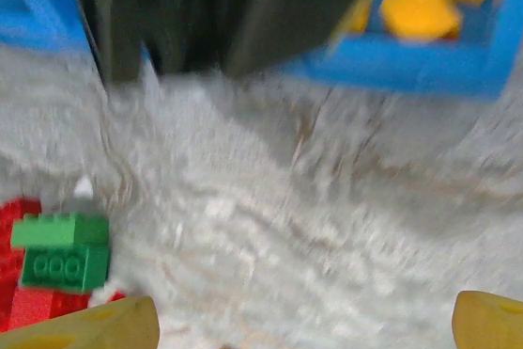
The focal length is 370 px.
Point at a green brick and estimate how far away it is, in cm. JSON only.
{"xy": [49, 231], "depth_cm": 27.0}
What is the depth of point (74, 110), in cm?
33.1
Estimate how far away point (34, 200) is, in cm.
31.6
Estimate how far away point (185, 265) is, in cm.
26.7
